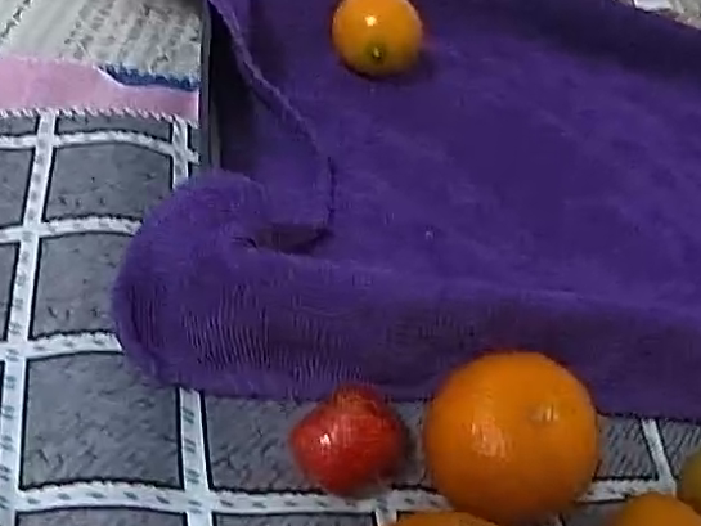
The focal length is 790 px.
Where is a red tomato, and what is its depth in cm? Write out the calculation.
Pixel: (349, 444)
Endpoints: (307, 476), (392, 410)
Span in the image = √((392 − 307)² + (476 − 410)²) = 108 px
Real span ≈ 2.3 cm
Depth = focal length × real span / span in the image = 790 × 2.3 / 108 = 16.8 cm
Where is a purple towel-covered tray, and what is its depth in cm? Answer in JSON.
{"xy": [562, 188], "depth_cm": 26.9}
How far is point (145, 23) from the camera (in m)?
0.28
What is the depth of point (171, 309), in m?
0.17
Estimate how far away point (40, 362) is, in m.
0.18
